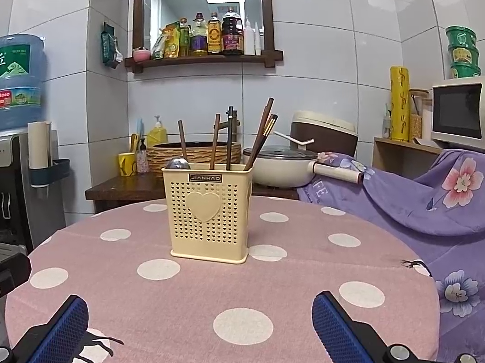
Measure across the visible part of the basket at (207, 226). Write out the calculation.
True size ≈ 13.2 cm
Edges: (168, 212), (247, 214)
Apparent size = √((247 - 168)² + (214 - 212)²) = 79 px
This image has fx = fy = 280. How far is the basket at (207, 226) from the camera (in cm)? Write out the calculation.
Depth = focal length · true size / apparent size = 280 · 13.2 / 79 = 46.8 cm
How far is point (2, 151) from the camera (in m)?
0.785
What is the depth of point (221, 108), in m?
1.306
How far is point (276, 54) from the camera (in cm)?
113.2
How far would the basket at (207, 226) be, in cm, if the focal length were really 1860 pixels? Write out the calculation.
Depth = focal length · true size / apparent size = 1860 · 13.2 / 79 = 310.8 cm
